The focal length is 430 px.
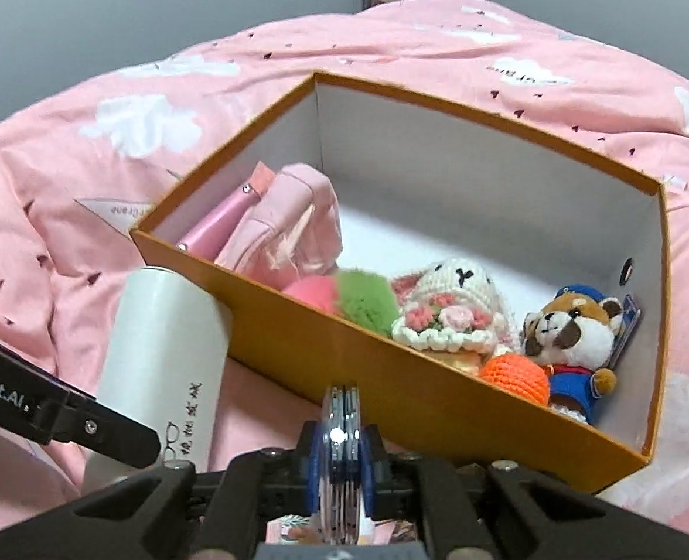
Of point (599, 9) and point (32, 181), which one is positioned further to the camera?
point (599, 9)

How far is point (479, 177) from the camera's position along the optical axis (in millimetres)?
348

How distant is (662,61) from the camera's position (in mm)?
1375

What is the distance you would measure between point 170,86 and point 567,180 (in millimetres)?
463

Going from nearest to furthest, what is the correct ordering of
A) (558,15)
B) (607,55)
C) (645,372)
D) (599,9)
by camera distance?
(645,372) < (607,55) < (599,9) < (558,15)

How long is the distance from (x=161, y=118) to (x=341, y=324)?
309mm

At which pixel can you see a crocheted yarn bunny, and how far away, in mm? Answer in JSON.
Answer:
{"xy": [444, 311], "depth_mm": 238}

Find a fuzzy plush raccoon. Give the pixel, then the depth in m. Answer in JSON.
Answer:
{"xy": [573, 340], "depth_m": 0.243}

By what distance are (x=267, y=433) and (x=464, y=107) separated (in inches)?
10.73

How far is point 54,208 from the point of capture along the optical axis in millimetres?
299

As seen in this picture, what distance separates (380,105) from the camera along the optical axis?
346 millimetres

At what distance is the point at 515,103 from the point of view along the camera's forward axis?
49.3 cm

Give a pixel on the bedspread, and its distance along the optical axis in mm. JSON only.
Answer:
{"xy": [526, 53], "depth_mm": 673}

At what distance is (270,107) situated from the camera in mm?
315

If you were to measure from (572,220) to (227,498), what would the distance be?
0.340 meters

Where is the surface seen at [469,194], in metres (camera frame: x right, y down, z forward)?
(0.107, -0.075, 0.365)

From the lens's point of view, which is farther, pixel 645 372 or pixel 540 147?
pixel 540 147

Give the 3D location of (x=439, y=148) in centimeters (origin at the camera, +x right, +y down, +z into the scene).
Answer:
(7.8, -11.0, 34.9)

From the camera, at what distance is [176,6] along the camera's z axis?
1.288m

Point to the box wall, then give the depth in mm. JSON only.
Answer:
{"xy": [409, 387], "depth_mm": 204}

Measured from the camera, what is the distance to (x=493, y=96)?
1.604 feet
